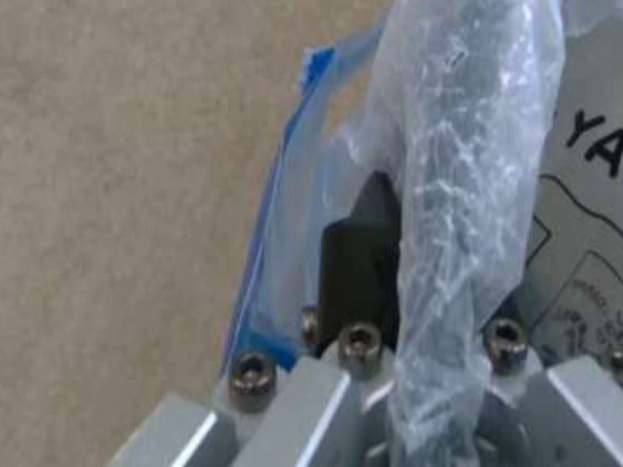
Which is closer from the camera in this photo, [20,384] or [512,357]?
[512,357]

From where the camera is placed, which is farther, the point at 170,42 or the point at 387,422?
the point at 170,42

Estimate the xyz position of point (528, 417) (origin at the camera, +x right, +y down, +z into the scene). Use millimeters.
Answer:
(38, 24, 91)

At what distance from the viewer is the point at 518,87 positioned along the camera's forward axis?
0.093m

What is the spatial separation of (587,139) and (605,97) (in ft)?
0.059

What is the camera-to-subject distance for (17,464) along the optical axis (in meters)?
0.390

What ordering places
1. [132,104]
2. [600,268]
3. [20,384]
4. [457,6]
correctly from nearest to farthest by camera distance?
1. [457,6]
2. [600,268]
3. [20,384]
4. [132,104]

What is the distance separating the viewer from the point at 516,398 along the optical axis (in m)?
0.095

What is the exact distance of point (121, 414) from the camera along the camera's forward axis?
0.402 meters

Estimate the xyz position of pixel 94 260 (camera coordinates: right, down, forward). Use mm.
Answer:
(-166, 16, 430)

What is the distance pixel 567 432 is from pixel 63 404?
392mm

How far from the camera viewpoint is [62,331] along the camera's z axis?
415 mm

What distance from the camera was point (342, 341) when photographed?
4.09 inches

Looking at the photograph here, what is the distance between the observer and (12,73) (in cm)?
45.7

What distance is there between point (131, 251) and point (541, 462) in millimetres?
390

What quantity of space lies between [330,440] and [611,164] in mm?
185

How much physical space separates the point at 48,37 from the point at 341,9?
10.19 inches

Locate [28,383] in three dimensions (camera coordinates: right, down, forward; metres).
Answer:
(-0.202, 0.081, 0.403)

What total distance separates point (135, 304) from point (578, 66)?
337 millimetres

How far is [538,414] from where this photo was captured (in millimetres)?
89

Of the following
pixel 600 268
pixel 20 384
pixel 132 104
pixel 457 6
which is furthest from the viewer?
pixel 132 104

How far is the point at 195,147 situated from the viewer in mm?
464

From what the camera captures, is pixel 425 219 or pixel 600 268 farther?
pixel 600 268
